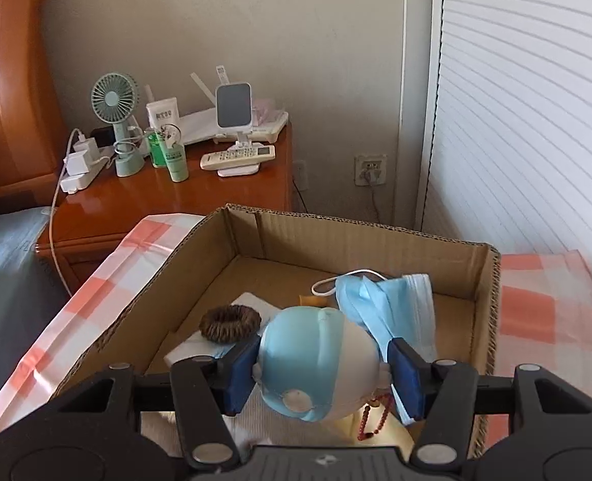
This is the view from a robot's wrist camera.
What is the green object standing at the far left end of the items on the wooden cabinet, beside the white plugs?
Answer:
It is a small green fan.
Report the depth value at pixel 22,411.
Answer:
About 0.270 meters.
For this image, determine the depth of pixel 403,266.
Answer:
About 0.319 meters.
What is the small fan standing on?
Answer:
On the reddish-brown wooden cabinet.
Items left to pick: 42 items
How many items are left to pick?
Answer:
There are 42 items left to pick.
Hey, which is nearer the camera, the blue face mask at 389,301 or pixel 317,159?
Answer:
The blue face mask at 389,301.
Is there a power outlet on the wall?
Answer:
Yes, there is a power outlet on the wall.
